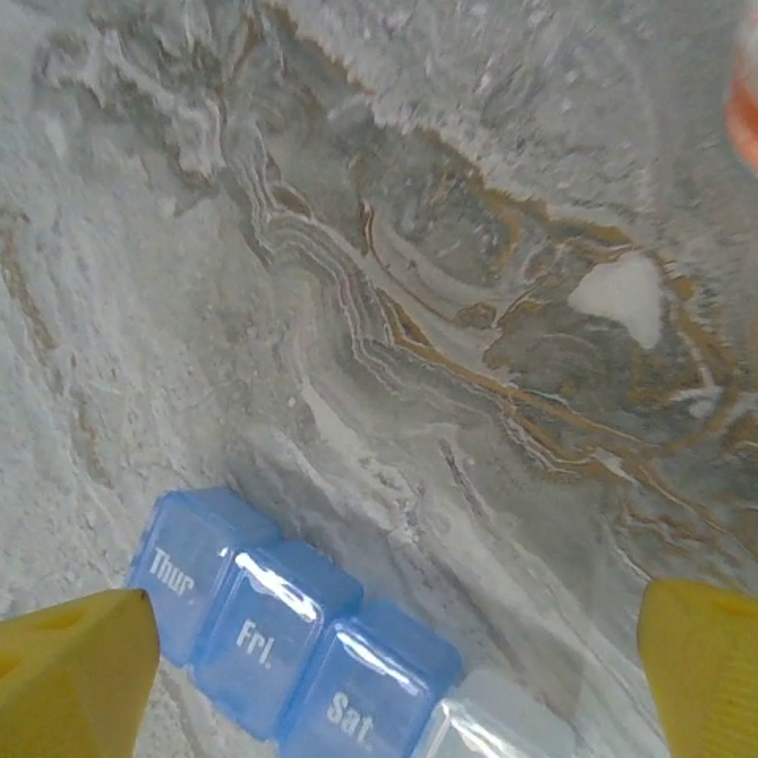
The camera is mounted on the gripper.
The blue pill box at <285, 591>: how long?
Around 4.4 cm.
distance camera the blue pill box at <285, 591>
Around 14.3 cm.
